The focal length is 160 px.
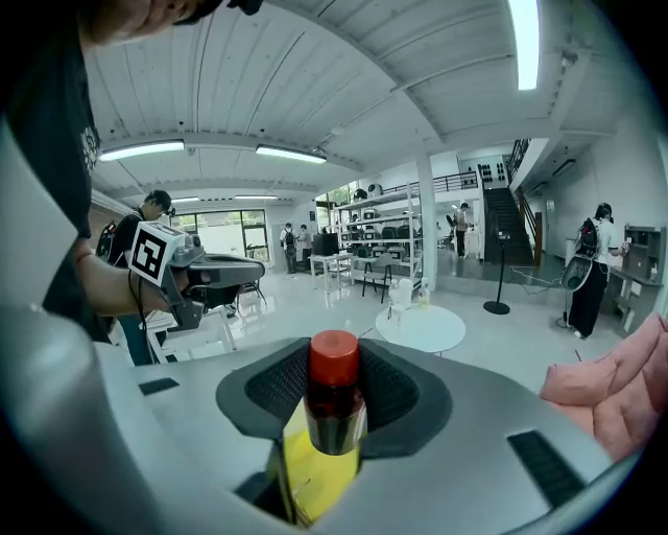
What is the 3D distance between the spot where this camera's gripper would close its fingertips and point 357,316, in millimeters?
2336

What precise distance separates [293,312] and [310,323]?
50.4 centimetres

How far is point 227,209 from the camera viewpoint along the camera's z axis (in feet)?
15.65

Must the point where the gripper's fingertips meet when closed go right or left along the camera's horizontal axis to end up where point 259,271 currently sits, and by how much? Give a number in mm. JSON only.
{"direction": "left", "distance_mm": 105}

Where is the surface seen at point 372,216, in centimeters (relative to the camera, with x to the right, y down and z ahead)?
(81.6, -101.8, 328.7)

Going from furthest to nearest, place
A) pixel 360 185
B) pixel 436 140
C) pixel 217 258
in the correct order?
pixel 360 185, pixel 436 140, pixel 217 258

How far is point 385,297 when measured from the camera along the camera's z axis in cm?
280.1

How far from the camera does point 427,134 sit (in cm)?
211.0

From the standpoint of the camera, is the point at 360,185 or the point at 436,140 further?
the point at 360,185

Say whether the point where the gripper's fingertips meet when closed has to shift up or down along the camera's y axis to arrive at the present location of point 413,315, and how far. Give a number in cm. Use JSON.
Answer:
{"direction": "down", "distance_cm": 26.3}

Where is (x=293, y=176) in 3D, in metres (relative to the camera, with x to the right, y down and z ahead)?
(-1.105, -2.405, 3.940)

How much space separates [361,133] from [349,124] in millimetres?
371

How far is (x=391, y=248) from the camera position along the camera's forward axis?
3.04 m

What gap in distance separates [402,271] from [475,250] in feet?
9.66

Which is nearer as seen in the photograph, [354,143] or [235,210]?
[354,143]

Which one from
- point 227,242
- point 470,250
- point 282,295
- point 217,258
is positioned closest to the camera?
point 217,258

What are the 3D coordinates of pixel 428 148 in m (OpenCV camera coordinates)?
(1.757, -2.148, 2.312)

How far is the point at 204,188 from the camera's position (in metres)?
3.09

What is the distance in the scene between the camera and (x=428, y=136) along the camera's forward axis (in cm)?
216.5

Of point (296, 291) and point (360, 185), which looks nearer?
point (296, 291)

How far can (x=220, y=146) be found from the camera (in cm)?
175.1

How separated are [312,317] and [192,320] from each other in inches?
93.25

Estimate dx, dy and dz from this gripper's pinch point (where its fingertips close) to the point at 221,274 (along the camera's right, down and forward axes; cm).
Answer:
(-14.6, -3.9, 8.3)

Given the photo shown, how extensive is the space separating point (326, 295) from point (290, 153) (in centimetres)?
269.2

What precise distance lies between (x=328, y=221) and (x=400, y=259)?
335.3 centimetres

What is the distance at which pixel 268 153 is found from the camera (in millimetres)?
2004

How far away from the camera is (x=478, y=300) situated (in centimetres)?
210.7
